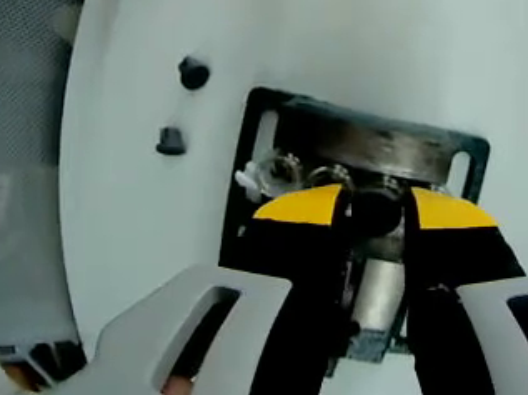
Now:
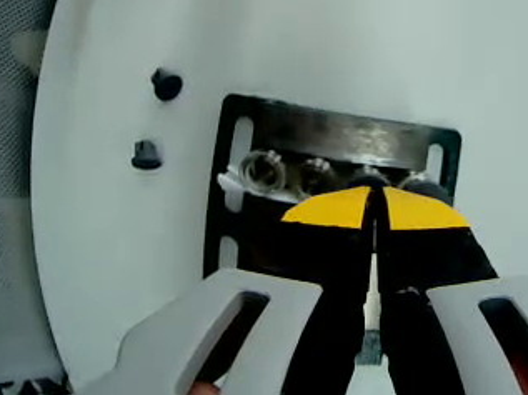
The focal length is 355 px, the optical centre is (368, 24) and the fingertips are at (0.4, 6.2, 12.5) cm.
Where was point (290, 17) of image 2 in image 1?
[321, 11]
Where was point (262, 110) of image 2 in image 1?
[283, 112]
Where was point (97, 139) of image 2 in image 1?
[124, 122]
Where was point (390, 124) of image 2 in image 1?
[416, 130]
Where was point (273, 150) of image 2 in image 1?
[292, 154]
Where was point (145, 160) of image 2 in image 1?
[169, 147]
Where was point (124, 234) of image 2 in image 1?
[146, 214]
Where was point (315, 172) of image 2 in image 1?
[331, 178]
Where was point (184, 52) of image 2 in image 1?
[212, 42]
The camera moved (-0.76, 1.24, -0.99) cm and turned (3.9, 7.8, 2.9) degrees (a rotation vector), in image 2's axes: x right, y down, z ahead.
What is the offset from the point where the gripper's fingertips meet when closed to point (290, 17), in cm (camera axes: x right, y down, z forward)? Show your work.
In image 1: (321, 11)
Lens distortion: small
Corrected for the turn = (321, 11) rotated by (-3.9, -7.8, -2.9) degrees = (271, 39)
Shift in y = 39 - 17 = 22 px
Pixels from centre = 39 - 24 = 15 px
Depth = (focal length × move down - pixels from centre × move ahead) / shift = (355 × 1.24 - 15 × (-0.99)) / 22 = (440.2 - (-14.85)) / 22 = 455.05 / 22 = 20.7 cm
Right of the camera = (x - centre x) × depth / focal length = (290 - 368) × 20.7 / 355 = -4.5 cm
Down from the camera = (y - centre y) × depth / focal length = (17 - 24) × 20.7 / 355 = -0.4 cm
Offset = (right, down, depth) - fingertips = (-4.5, -0.4, 20.7) - (0.4, 6.2, 12.5) = (-4.9, -6.6, 8.2) cm
Between the fingers? no
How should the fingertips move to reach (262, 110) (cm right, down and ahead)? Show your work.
In image 1: (283, 112)
Lens distortion: small
Corrected for the turn = (283, 112) rotated by (-3.9, -7.8, -2.9) degrees = (233, 148)
Shift in y = 148 - 110 = 38 px
Pixels from centre = 148 - 24 = 124 px
Depth = (focal length × move down - pixels from centre × move ahead) / shift = (355 × 1.24 - 124 × (-0.99)) / 38 = (440.2 - (-122.76)) / 38 = 562.96 / 38 = 14.8 cm
Right of the camera ≈ -4.7 cm
Down from the camera ≈ 3.8 cm
Offset = (right, down, depth) - fingertips = (-4.7, 3.8, 14.8) - (0.4, 6.2, 12.5) = (-5.1, -2.4, 2.3) cm
Between the fingers? no
